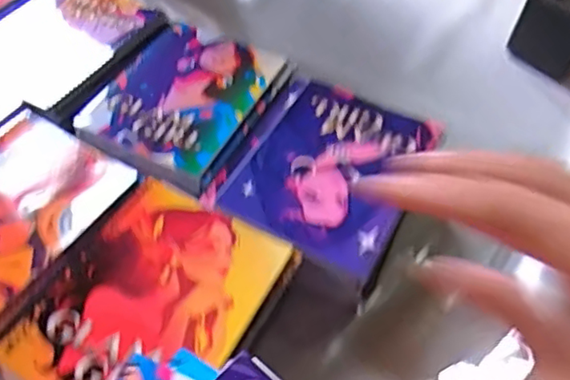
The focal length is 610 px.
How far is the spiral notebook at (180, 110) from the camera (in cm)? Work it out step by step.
Opposite edges: (235, 41), (139, 171)
Real span ≈ 17.3 cm
Span in the image = √((235 - 139)² + (171 - 41)²) = 162 px
Depth = focal length × real span / span in the image = 610 × 17.3 / 162 = 65.1 cm
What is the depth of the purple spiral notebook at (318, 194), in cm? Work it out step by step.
Opposite edges: (430, 122), (333, 277)
Real span ≈ 17.4 cm
Span in the image = √((430 - 333)² + (277 - 122)²) = 183 px
Depth = focal length × real span / span in the image = 610 × 17.4 / 183 = 58.0 cm
